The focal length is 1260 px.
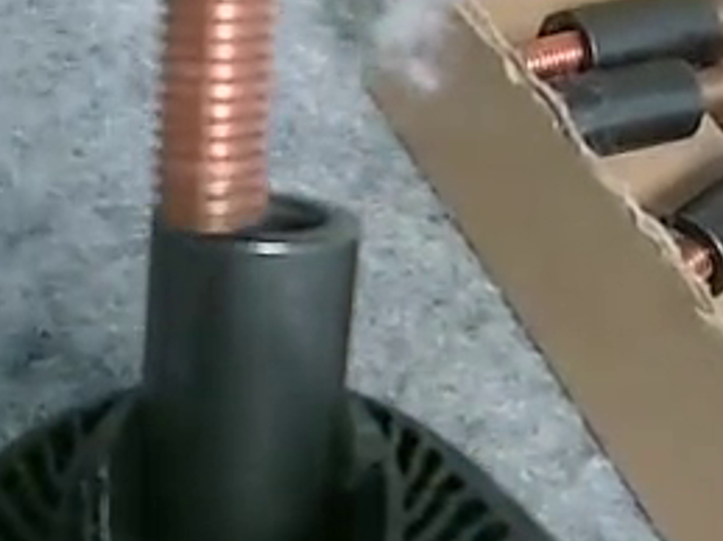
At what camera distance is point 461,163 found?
0.803ft

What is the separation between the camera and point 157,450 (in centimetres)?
11.5

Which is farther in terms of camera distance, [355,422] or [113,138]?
[113,138]

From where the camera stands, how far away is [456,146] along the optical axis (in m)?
0.245

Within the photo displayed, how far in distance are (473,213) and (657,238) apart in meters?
0.053

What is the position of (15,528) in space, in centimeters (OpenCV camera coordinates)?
(-2.8, 2.1, 10.3)

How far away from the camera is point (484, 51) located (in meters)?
0.225

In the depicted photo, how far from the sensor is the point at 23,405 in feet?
0.693

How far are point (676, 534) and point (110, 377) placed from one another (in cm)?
10.0

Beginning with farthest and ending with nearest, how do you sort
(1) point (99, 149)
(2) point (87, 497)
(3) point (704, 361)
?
(1) point (99, 149) → (3) point (704, 361) → (2) point (87, 497)

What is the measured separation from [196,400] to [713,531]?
126mm

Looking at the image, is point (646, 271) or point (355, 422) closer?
point (355, 422)

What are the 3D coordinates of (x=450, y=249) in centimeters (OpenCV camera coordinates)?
(1.8, -0.4, 25.1)

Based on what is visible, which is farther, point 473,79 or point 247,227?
point 473,79

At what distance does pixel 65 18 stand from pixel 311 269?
0.579ft

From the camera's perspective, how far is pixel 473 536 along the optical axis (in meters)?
0.106

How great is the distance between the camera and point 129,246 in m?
0.235

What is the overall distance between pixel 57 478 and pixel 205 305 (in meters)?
0.020

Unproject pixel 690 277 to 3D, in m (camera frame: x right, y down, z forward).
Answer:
(0.051, 0.001, 0.197)

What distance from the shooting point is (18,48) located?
258 mm

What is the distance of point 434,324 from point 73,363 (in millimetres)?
67

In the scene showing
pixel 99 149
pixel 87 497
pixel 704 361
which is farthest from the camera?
pixel 99 149

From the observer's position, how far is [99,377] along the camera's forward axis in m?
0.217
